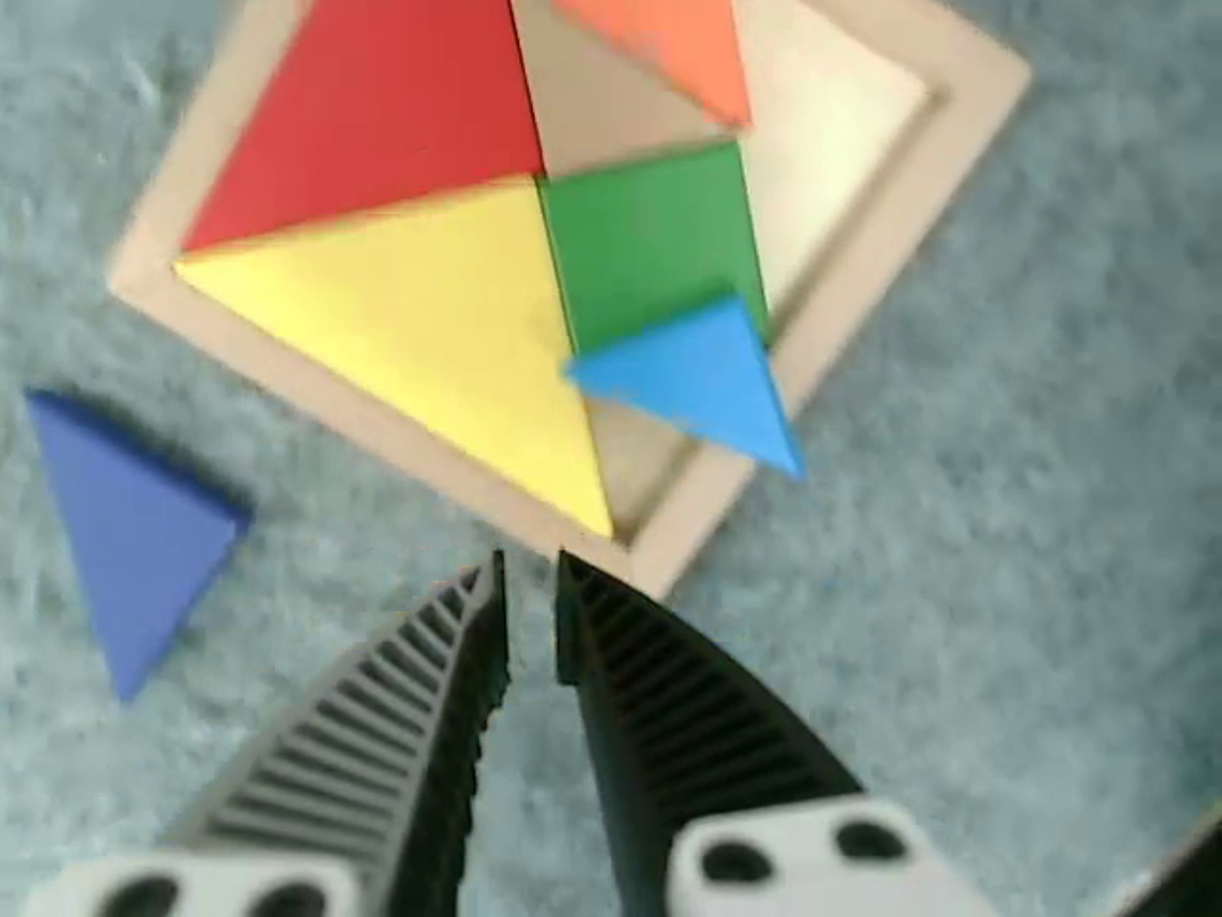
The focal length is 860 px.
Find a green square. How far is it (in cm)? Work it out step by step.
Location: (650, 237)
Edge pixels: (555, 270), (753, 237)
Span in pixels = sqrt((753 - 555)^2 + (270 - 237)^2) = 201 px
Actual span ≈ 3.5 cm
Distance from the camera = focal length * actual span / span in pixels = 860 * 3.5 / 201 = 15.0 cm
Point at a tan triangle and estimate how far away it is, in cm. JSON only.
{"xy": [583, 106], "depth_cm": 14.8}
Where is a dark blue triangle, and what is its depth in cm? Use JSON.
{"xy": [126, 526], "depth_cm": 16.6}
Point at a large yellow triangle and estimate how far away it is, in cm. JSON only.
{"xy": [430, 325], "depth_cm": 15.6}
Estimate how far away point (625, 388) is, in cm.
15.2
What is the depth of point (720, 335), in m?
0.148
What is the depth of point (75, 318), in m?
0.166
